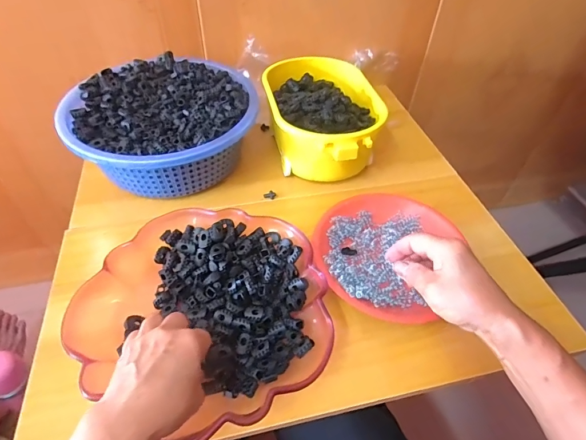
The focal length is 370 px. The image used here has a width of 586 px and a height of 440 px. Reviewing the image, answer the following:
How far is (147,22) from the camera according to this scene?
60.7 cm

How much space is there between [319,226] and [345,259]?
5.7cm

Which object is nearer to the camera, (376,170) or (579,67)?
(376,170)

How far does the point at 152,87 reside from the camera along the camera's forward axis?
21.84 inches

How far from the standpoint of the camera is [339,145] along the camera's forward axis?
0.49 metres

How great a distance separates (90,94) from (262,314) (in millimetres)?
419

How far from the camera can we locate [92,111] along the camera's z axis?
52.0 centimetres

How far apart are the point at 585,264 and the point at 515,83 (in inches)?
22.94

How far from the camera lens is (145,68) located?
1.901 feet

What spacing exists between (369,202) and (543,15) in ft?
3.87

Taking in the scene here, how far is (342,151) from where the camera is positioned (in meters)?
0.49

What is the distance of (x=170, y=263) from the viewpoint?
0.43 metres

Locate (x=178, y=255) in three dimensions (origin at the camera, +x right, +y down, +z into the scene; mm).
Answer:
(-134, 42, 429)

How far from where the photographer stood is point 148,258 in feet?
1.40

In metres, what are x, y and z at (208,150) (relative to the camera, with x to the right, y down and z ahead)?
(-0.112, -0.092, 0.482)

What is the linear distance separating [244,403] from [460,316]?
204 millimetres

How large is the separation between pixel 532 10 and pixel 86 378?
5.180 feet

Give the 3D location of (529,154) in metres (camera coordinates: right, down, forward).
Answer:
(0.764, -0.211, 1.191)

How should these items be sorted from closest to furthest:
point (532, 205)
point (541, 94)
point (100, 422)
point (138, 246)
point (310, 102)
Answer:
point (100, 422), point (138, 246), point (310, 102), point (541, 94), point (532, 205)

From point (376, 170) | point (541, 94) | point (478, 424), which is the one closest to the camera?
point (376, 170)

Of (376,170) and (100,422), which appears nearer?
(100,422)

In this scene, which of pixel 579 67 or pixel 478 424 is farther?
pixel 579 67

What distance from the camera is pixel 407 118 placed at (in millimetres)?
707
